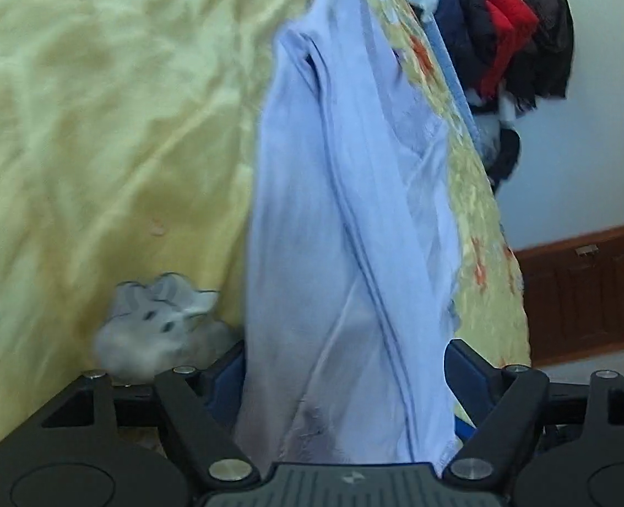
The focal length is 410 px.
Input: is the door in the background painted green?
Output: no, the door is brown.
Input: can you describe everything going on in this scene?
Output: a folded pale bluish-lilac garment lies on a yellow patterned cloth, with a black gripper at the bottom of the view. a small white animal-like shape with dark eyes is to the left of the garment. in the background there are dark and red clothes hanging by a pale wall, and a brown wooden door.
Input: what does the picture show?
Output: a black gripper over a folded pale garment on a yellow patterned cloth, with hanging clothes and a brown door behind.
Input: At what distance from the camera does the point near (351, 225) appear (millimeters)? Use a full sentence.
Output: From where the picture was taken, the point near (351, 225) is about 244mm away.
